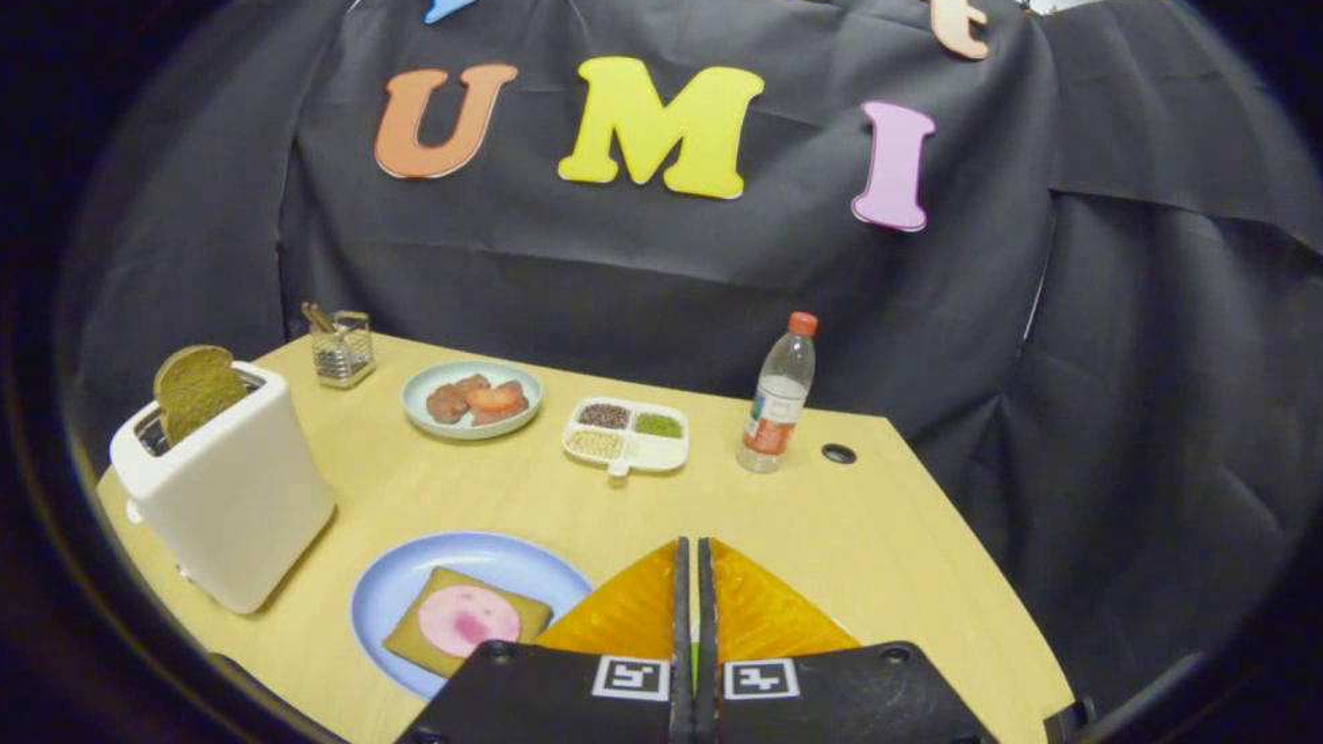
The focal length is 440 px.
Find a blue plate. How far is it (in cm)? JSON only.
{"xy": [493, 558], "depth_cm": 29.9}
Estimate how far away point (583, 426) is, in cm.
54.1
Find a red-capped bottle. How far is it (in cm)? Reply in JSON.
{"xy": [787, 372], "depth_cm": 51.5}
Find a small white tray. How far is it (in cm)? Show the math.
Position in the image: (650, 453)
Opposite edges: (564, 429), (687, 449)
Span in the image = √((687 - 564)² + (449 - 429)²) = 125 px
Actual span ≈ 16.1 cm
Depth = focal length · actual span / span in the image = 440 · 16.1 / 125 = 56.7 cm
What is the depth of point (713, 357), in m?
0.88
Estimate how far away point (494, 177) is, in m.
0.71
